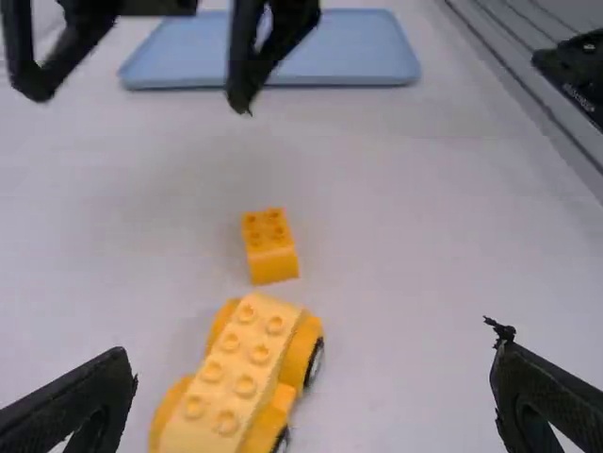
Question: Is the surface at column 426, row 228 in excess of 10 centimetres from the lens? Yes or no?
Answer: Yes

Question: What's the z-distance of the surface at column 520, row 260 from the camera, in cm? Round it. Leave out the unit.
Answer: 26

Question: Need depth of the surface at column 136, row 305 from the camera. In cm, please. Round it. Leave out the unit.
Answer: 24

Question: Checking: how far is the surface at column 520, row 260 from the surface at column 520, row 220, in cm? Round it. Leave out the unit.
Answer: 4

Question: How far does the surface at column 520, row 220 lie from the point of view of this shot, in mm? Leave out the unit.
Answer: 290

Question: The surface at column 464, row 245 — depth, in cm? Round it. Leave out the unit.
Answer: 27

